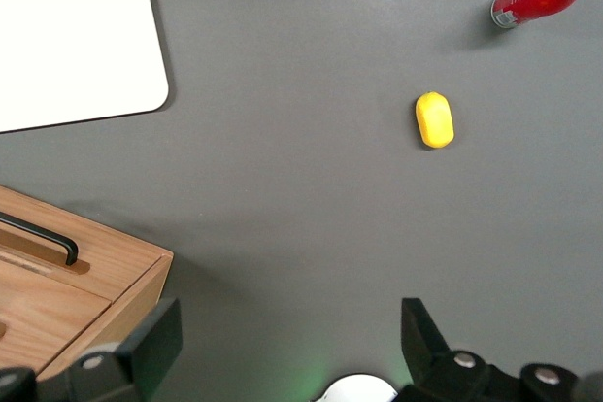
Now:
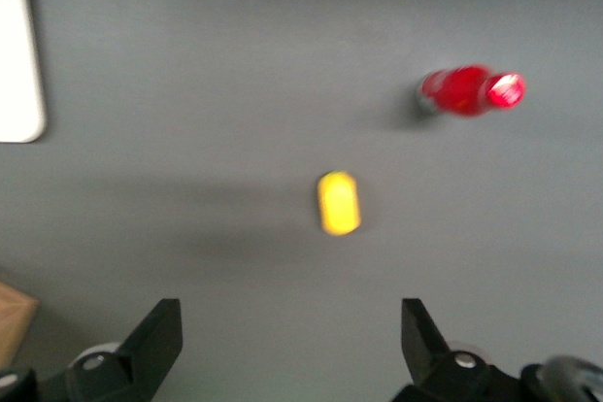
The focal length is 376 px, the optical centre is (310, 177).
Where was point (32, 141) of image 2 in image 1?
[161, 108]
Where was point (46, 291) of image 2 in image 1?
[183, 242]
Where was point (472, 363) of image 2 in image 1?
on the gripper
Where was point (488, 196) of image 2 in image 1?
[563, 96]
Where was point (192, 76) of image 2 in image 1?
[294, 29]
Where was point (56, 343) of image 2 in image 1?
[197, 287]
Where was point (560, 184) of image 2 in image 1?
out of view
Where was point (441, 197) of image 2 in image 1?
[521, 103]
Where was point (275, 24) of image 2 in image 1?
out of view
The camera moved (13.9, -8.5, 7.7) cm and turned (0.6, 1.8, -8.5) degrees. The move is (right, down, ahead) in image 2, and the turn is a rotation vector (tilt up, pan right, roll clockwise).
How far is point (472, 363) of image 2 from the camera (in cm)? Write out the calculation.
Match in image 1: it moves with the camera, so can't triangulate
Estimated depth ≈ 9.1 cm
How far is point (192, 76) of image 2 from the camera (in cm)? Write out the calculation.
Match in image 1: (294, 29)
Lens distortion: small
With the camera's turn undone = (294, 29) rotated by (-0.6, -1.8, 8.5) degrees = (304, 32)
Disparity in x = 304 - 192 = 112 px
Pixels from centre = 304 - 310 = -6 px
Depth = (focal length * move right - pixels from centre * move ahead) / disparity = (376 * 13.9 - (-6) * 7.7) / 112 = (5226.4 - (-46.2)) / 112 = 5272.6 / 112 = 47.1 cm
